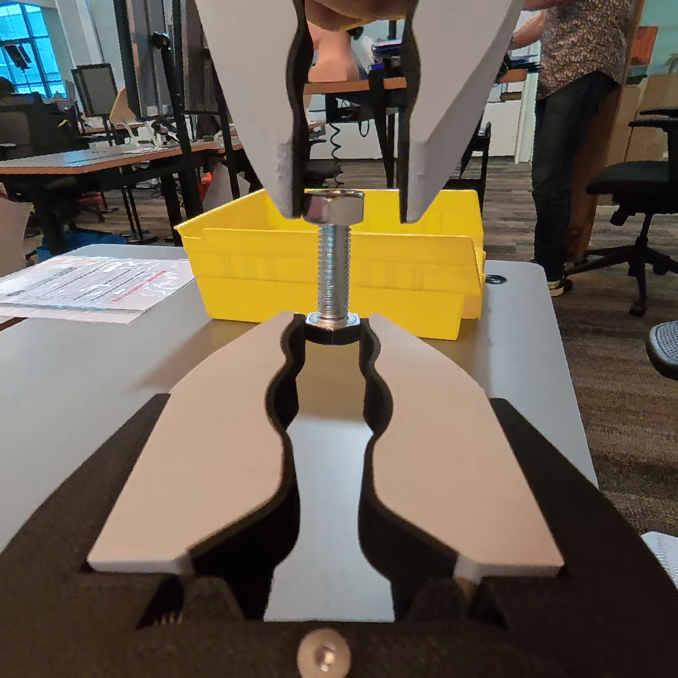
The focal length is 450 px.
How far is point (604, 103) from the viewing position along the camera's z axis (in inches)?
74.85

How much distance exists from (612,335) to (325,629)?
2.222 metres

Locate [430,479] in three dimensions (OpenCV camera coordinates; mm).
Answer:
(15, 24, 76)

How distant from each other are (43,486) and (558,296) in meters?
2.449

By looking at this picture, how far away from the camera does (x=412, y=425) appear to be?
0.087 meters

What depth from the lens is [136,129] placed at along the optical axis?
331.8 cm

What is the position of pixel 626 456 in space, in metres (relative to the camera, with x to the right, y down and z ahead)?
(0.822, 0.341, 1.301)

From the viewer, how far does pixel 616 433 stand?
54.68 inches

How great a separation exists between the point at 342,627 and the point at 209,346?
41.3 centimetres

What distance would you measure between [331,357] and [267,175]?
0.985 feet

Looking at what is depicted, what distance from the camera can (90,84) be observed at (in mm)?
3119

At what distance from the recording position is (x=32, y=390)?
15.17 inches

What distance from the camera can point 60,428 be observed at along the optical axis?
13.20 inches

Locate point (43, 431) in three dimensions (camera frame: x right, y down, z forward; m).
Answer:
(-0.222, 0.070, 0.332)

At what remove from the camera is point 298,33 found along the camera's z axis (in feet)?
0.347

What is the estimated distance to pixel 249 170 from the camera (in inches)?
155.61
